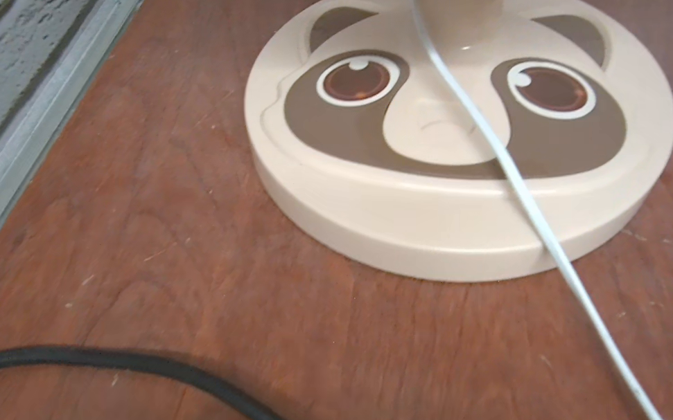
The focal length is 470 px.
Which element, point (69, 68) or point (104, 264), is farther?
point (69, 68)

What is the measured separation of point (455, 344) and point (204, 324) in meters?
0.105

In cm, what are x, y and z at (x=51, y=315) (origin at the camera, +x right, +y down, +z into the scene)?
(-12.7, 4.4, 19.8)

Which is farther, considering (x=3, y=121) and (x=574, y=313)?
(x=3, y=121)

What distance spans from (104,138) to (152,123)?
2.9cm

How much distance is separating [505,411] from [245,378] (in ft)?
0.327

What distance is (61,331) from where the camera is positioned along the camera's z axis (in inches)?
7.60

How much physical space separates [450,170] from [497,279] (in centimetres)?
5.0

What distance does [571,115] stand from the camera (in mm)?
236

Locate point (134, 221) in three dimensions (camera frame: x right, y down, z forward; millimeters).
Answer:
(-102, 7, 233)

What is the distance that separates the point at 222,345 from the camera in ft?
0.611

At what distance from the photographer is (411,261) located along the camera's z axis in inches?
7.84

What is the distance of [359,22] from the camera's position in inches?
11.81

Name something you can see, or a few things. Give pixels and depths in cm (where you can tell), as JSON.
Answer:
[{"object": "beige fan", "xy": [452, 142], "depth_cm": 22.5}, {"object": "counter", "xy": [382, 360], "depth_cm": 18.0}, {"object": "black cord", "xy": [94, 358]}]

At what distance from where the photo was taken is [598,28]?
287 mm

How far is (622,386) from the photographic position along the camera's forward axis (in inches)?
6.78

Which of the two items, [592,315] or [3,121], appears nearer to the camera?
[592,315]

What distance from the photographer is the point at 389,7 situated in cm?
30.9
